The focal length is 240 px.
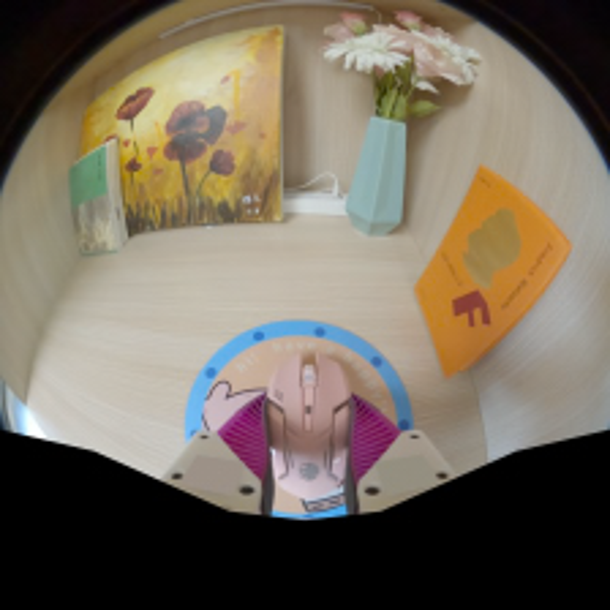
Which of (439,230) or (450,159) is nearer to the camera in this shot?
(450,159)

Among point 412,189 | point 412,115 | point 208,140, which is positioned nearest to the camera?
point 412,115

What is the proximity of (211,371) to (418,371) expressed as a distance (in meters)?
0.216

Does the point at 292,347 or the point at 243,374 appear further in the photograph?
the point at 292,347

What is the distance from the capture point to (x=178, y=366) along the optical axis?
22.4 centimetres

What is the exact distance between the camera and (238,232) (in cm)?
38.2

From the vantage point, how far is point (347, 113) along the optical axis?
1.056 feet

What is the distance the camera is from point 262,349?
0.241 meters

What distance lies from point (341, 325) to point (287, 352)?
0.069 metres

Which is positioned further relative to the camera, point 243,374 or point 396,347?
point 396,347

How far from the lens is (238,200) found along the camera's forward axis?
36.0 cm

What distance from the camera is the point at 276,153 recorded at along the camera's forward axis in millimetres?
313

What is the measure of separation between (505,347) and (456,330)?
0.200 feet

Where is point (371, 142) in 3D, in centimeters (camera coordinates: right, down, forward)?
(9.2, -22.5, 26.7)

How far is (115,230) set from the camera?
340mm

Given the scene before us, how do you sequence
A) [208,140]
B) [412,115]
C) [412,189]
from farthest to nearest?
[412,189]
[208,140]
[412,115]

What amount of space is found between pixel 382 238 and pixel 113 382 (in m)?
0.455

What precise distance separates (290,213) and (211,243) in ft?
0.506

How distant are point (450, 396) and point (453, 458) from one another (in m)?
0.072

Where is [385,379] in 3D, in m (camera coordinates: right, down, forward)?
(0.080, 0.075, 0.220)

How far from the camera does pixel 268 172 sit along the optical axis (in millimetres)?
332

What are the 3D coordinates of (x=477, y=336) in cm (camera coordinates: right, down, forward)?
(15.8, 2.9, 17.5)

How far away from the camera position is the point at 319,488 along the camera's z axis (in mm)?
123
